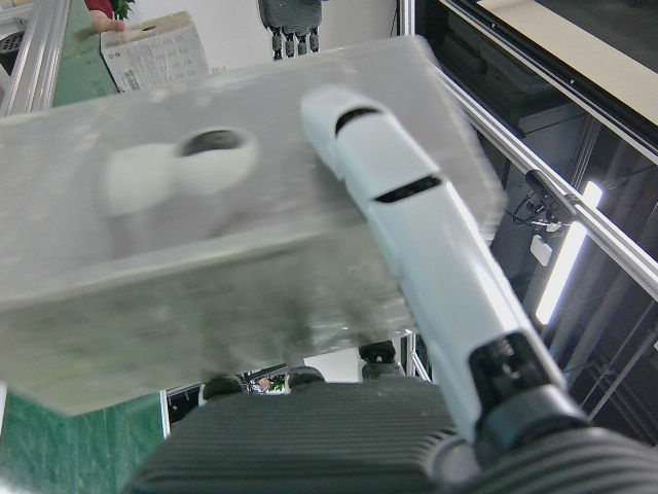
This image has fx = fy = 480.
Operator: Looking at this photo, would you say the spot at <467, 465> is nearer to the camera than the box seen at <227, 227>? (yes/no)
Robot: Yes
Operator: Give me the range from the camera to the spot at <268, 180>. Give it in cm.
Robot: 14.6 cm
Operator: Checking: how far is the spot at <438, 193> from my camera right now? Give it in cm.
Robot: 10.1 cm
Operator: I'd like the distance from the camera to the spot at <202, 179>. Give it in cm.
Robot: 15.6 cm
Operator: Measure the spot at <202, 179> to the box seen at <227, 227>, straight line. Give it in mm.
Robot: 18 mm
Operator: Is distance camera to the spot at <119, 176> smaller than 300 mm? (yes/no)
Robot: Yes
